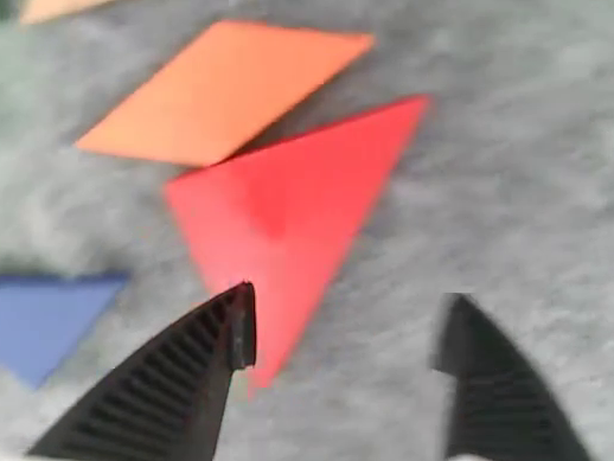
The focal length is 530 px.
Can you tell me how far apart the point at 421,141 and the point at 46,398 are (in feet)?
0.475

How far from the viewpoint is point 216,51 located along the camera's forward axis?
0.132 metres

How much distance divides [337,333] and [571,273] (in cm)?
7.1

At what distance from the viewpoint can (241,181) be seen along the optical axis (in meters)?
0.143

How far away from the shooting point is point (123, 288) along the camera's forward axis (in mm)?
158

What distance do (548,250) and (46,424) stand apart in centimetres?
17.0

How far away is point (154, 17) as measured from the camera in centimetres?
13.3

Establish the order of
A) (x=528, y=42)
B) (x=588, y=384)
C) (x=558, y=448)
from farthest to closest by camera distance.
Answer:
(x=588, y=384) > (x=528, y=42) > (x=558, y=448)

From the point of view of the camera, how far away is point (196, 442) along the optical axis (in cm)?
8.9

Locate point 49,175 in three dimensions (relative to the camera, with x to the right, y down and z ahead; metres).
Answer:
(-0.072, -0.015, 0.148)

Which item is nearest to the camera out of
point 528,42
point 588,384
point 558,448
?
point 558,448

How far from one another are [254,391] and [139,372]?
0.083 metres

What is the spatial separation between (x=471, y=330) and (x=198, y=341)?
56 mm

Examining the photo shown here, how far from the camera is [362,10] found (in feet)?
0.434

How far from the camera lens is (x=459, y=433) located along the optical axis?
8.7 centimetres

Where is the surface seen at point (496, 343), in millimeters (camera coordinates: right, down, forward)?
(38, 22, 108)

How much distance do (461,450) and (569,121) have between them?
0.097m

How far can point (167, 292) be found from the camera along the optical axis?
6.32 inches

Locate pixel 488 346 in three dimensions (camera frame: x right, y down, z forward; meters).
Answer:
(0.036, 0.023, 0.107)

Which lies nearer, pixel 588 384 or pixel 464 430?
pixel 464 430

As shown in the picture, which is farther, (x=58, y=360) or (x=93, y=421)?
(x=58, y=360)

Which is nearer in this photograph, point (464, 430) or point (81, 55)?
point (464, 430)

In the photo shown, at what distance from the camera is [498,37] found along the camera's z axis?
0.441ft
